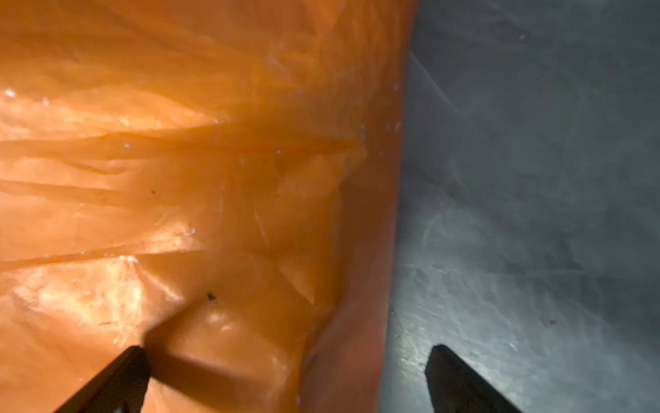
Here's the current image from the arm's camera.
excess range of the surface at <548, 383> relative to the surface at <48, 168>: 7 cm
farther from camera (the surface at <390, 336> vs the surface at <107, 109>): the surface at <390, 336>
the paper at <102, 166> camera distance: 7 cm
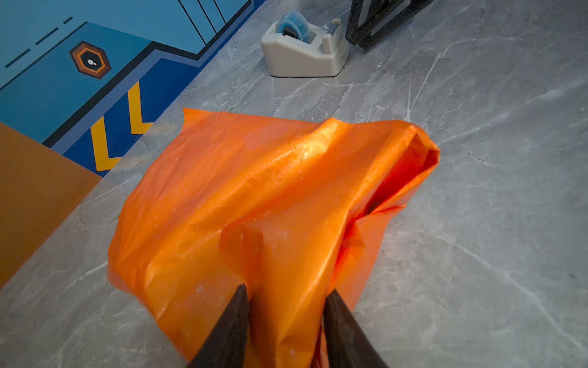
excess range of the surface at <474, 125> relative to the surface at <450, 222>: 3 cm
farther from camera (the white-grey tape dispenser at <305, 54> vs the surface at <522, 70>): the white-grey tape dispenser at <305, 54>
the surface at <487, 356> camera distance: 11 cm
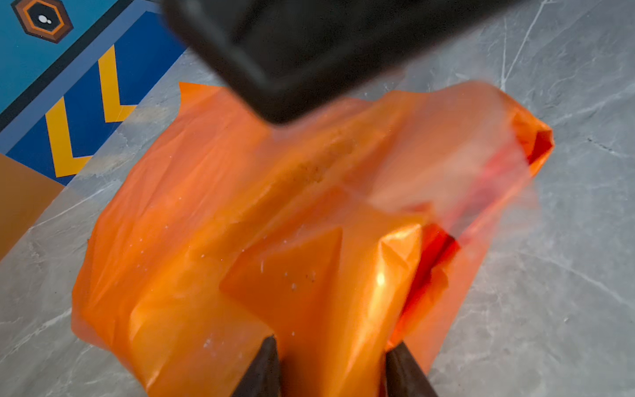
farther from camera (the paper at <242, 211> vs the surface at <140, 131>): the surface at <140, 131>
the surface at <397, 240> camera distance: 8 cm
